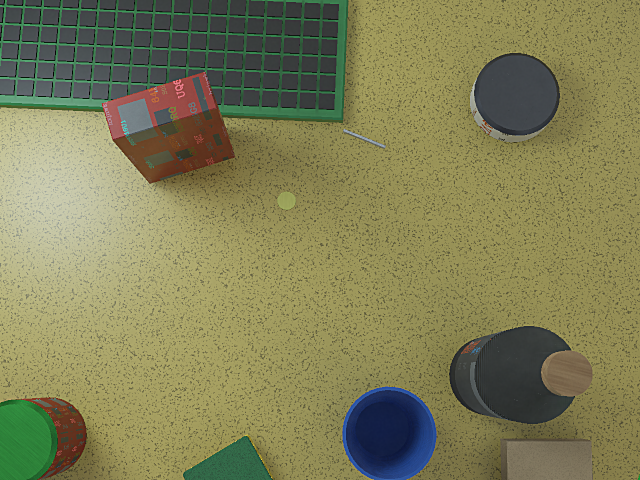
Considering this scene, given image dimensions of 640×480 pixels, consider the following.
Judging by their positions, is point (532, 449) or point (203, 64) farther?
point (203, 64)

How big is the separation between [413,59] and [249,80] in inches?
6.72

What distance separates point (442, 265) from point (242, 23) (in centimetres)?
31.8

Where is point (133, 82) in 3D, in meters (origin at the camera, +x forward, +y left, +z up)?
(0.939, 0.188, 0.159)

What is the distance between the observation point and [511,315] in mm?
919

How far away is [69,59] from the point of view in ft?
3.086

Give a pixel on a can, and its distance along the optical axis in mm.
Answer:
[514,97], 917 mm

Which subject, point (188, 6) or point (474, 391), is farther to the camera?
point (188, 6)

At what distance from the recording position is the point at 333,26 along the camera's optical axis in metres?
0.946

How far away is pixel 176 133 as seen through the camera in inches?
31.68

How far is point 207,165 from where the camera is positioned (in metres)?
0.939

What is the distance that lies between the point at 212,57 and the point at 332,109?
13.3cm

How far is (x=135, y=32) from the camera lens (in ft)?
3.101

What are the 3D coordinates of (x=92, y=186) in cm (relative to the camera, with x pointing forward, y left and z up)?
(93.8, 22.9, 5.4)

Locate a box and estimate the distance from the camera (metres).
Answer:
[170,128], 0.786 metres

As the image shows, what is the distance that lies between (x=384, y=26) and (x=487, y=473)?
461 mm

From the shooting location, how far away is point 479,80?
36.24 inches

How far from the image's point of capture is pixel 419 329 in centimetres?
91.7
